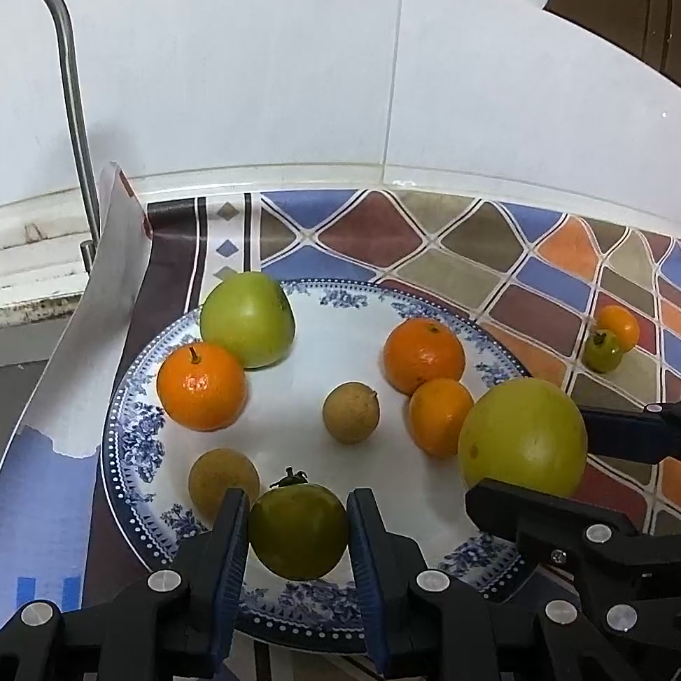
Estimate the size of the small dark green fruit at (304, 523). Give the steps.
True size ≈ 2.8 cm
Edges: (264, 565), (334, 493)
Apparent size = √((334 − 264)² + (565 − 493)²) = 100 px
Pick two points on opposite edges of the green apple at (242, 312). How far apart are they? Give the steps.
True size ≈ 4.9 cm
Edges: (211, 291), (292, 346)
Apparent size = √((292 − 211)² + (346 − 291)²) = 98 px
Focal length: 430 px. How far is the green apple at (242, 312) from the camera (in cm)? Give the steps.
Distance from the camera = focal length × true size / apparent size = 430 × 4.9 / 98 = 21.5 cm
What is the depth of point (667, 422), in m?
0.11
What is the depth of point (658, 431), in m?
0.11
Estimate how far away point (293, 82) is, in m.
0.27
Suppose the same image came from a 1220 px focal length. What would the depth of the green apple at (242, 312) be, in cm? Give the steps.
Distance from the camera = focal length × true size / apparent size = 1220 × 4.9 / 98 = 61.0 cm
